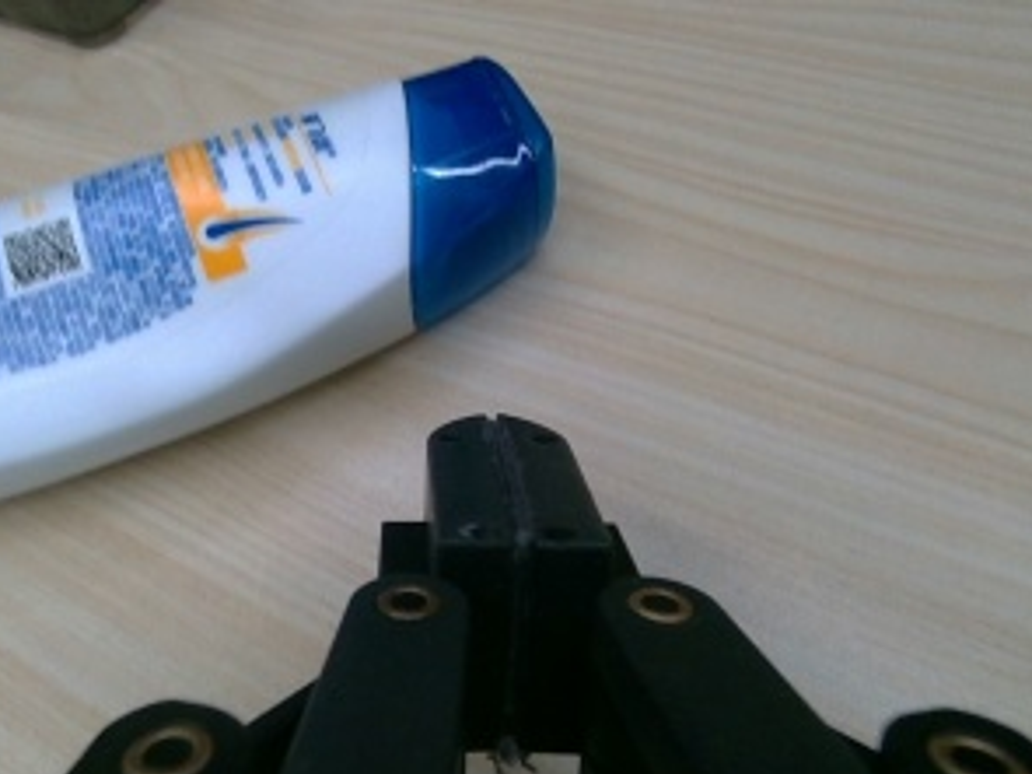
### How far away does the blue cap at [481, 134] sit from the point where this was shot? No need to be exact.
15 centimeters.

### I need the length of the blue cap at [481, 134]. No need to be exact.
5 centimeters.

